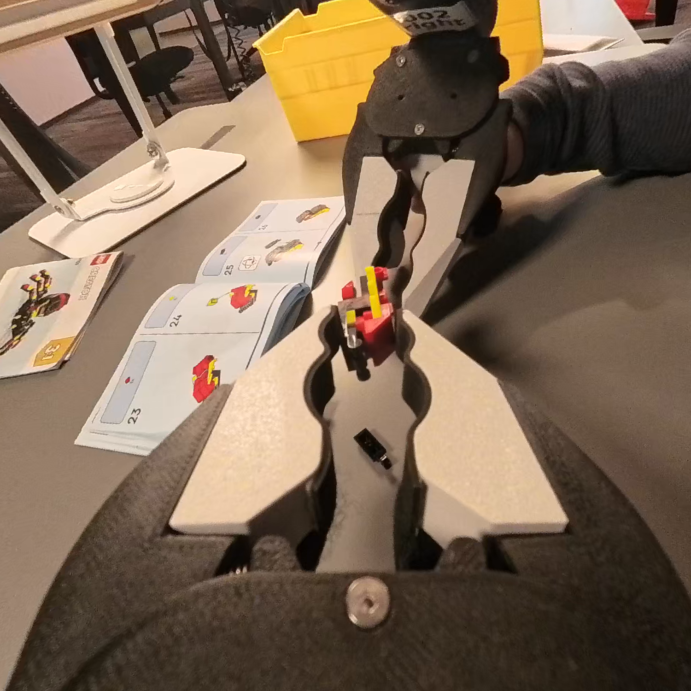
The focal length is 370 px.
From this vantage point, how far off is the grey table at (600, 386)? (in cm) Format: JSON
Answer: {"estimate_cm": 17.3}
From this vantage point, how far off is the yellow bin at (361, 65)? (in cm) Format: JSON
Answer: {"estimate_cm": 39.6}
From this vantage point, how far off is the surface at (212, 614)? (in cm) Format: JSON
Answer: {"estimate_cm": 5.0}
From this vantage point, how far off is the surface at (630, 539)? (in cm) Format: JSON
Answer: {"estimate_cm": 5.8}
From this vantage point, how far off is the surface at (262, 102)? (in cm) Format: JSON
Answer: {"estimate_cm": 63.7}
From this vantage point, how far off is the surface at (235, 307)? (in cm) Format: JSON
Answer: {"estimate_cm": 24.3}
